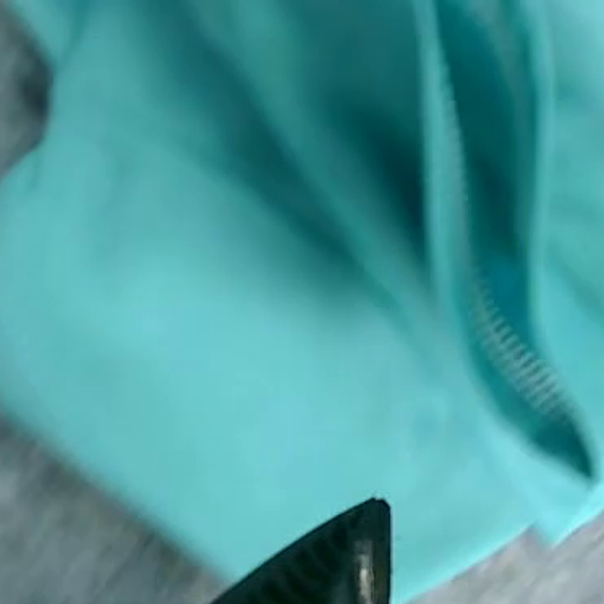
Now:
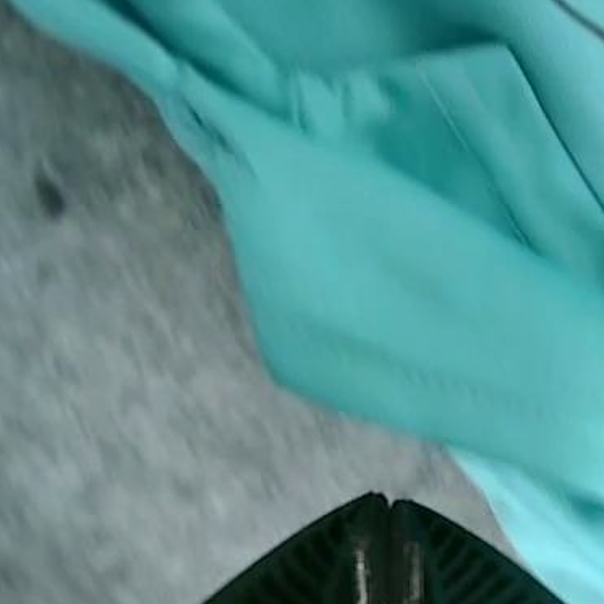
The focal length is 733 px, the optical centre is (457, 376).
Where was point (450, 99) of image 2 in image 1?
out of view
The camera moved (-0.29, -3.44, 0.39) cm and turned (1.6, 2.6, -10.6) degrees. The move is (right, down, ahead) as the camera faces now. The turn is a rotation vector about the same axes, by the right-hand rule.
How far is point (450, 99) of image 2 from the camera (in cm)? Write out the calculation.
Same point in image 1: out of view, so can't triangulate
Depth by eye ≈ 13.4 cm
